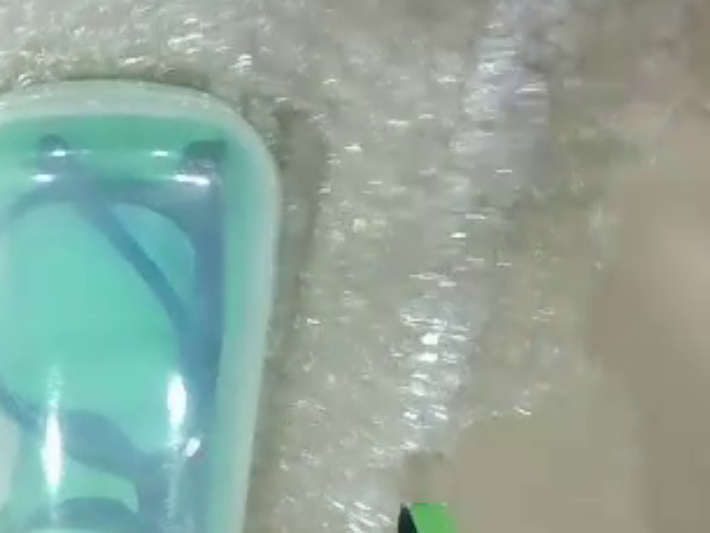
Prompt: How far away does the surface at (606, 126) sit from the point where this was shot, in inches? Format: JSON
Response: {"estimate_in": 6.3}

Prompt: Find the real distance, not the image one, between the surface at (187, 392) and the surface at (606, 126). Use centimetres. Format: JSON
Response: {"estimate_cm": 9.5}

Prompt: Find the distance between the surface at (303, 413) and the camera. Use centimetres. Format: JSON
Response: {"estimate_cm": 19.6}

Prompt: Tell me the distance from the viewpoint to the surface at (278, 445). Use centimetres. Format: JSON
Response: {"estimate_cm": 19.8}

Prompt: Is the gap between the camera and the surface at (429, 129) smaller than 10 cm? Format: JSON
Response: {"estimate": false}

